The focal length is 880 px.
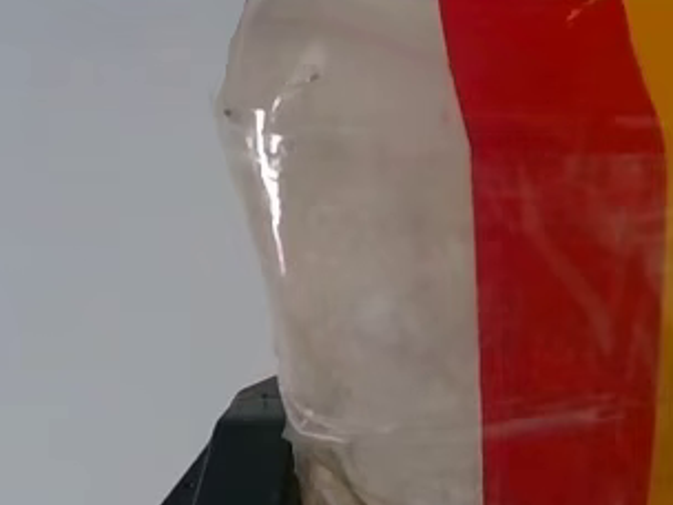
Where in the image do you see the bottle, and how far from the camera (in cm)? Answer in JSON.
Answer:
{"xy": [539, 335], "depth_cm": 6.0}

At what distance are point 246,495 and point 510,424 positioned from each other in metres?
0.021

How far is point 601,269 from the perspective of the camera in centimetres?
5.8

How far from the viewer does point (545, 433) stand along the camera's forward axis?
6.3cm

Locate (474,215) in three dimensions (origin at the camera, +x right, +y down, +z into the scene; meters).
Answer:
(0.009, -0.002, 0.058)

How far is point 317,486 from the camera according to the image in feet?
0.230

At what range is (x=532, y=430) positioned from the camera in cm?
6.3

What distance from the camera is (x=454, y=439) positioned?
0.064 meters

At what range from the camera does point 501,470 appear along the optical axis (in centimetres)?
6.4

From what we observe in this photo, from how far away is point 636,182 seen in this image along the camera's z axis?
0.186ft

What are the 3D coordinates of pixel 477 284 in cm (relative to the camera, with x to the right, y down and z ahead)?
(1.0, 0.2, 5.9)

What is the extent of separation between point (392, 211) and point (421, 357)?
0.037 ft

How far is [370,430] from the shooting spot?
6.6 cm
